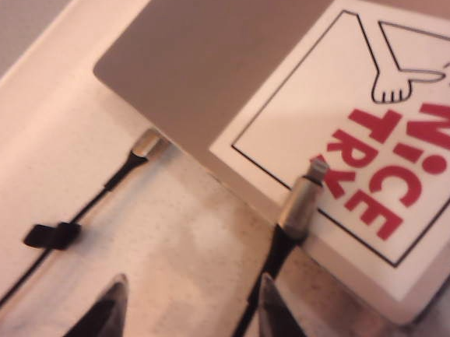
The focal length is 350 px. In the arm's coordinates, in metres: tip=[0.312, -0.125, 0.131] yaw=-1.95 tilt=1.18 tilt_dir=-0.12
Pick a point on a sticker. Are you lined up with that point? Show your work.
Sticker: pixel (367, 97)
Spot straight below the gripper: (239, 310)
Offset right in the image ≈ 0.054 m
Offset up in the image ≈ 0.068 m
Image right, in the arm's axes = (cos(yaw), sin(yaw)) = (cos(-1.95), sin(-1.95)) = (-0.370, -0.929)
Image up, in the arm's axes = (-sin(yaw), cos(yaw)) = (0.929, -0.370)
Move = offset right × image right + offset up × image up = 0.054 × (-0.370, -0.929) + 0.068 × (0.929, -0.370) = (0.043, -0.075) m
New position = tip + move = (0.312, -0.125) + (0.043, -0.075) = (0.355, -0.200) m
Distance to move = √(0.043² + (-0.075)²) = 0.086 m
Lined up (within 0.02 m)? 0.086 ≥ 0.02, so no
